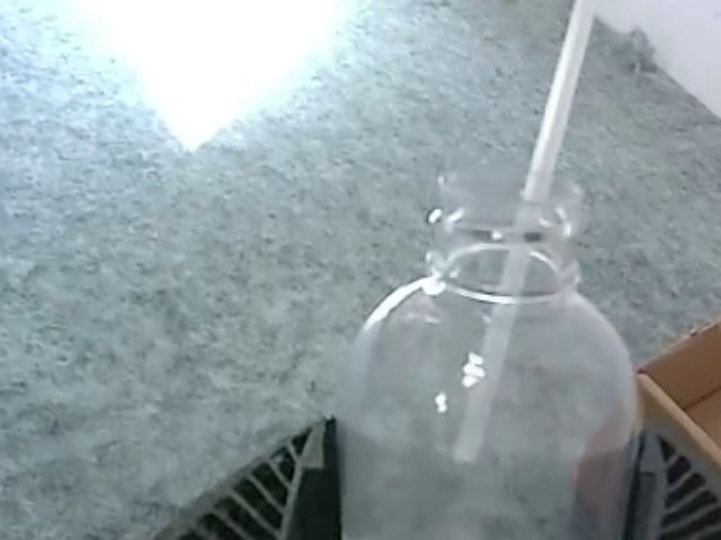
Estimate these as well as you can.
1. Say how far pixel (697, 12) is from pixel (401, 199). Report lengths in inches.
9.8
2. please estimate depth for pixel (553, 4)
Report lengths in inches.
19.3
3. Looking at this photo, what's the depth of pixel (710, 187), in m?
0.396
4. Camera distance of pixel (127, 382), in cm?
25.3
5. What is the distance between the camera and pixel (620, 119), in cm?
41.8
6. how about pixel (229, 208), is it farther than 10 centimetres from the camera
yes
